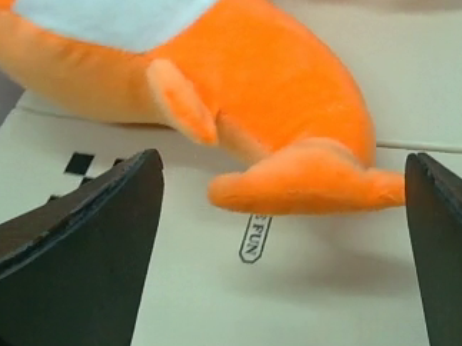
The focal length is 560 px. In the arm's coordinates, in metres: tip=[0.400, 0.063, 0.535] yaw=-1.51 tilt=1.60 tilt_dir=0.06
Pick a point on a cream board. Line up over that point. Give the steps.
Cream board: pixel (302, 340)
Going straight down, the gripper lands at: (325, 294)
Gap right in the image ≈ -0.009 m
Gap up in the image ≈ -0.017 m
Image right, in the arm's axes = (cos(yaw), sin(yaw)) = (cos(-1.51), sin(-1.51)) = (0.061, -0.998)
Image up, in the arm's axes = (-sin(yaw), cos(yaw)) = (0.998, 0.061)
Move = gap right × image right + gap up × image up = -0.009 × (0.061, -0.998) + (-0.017) × (0.998, 0.061) = (-0.018, 0.008) m
Target = tip + move = (0.400, 0.063) + (-0.018, 0.008) = (0.382, 0.071) m
Length of the move = √((-0.018)² + 0.008²) = 0.01970 m
Lined up to begin with (within 0.02 m)? 0.01970 < 0.02, so yes
